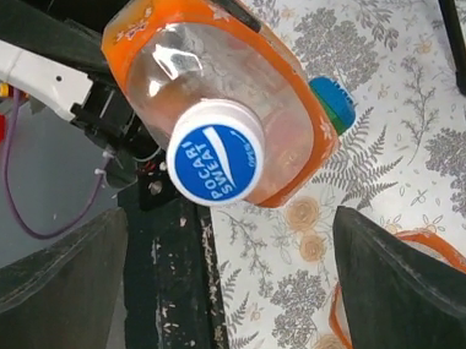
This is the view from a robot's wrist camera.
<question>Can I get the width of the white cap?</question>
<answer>1.1 inches wide.</answer>
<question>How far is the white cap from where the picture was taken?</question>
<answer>Approximately 5.6 inches.</answer>
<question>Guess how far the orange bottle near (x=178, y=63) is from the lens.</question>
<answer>It's roughly 7.0 inches from the lens.</answer>
